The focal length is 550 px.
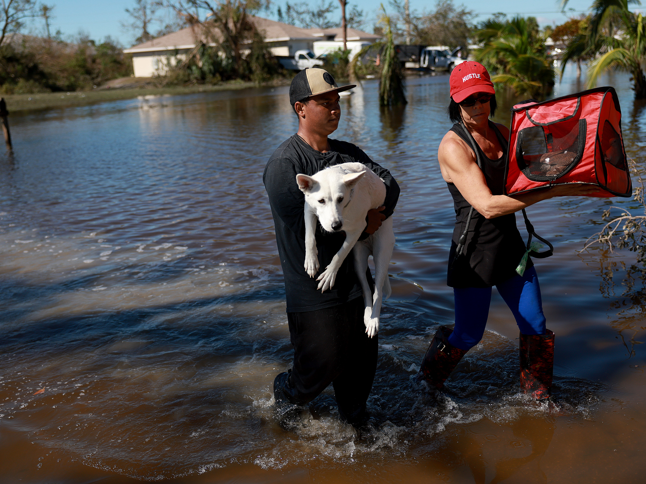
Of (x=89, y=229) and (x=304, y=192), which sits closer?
(x=304, y=192)

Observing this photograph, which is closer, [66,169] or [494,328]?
[494,328]

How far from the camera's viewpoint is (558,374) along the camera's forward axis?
14.1 ft

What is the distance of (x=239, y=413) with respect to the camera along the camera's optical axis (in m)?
4.23

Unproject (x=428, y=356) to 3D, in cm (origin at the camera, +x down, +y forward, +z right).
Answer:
(85, 403, 79)

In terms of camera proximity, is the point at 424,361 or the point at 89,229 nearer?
the point at 424,361

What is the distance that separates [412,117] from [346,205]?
1879 cm

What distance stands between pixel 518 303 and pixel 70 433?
3.34m

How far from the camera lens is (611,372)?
13.8ft

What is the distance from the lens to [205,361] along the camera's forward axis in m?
5.07

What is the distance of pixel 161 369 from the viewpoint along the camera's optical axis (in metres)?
4.94

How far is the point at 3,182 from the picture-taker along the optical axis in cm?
1423

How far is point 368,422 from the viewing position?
393cm

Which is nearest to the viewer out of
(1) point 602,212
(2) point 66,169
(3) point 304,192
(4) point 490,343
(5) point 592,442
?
(3) point 304,192

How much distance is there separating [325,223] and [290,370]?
52.3 inches

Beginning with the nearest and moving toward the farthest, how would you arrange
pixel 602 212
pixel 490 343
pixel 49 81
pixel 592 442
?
1. pixel 592 442
2. pixel 490 343
3. pixel 602 212
4. pixel 49 81

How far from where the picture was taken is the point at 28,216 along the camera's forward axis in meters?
10.7

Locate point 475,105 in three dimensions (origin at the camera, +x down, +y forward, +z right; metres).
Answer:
(-0.86, 3.42, 0.96)

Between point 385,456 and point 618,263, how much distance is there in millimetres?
4087

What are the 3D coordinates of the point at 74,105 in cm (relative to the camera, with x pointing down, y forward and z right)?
(-942, 3812, -1716)

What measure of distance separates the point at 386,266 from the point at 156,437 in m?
2.10

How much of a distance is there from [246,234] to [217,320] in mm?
2961

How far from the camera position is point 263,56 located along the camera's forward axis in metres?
51.1
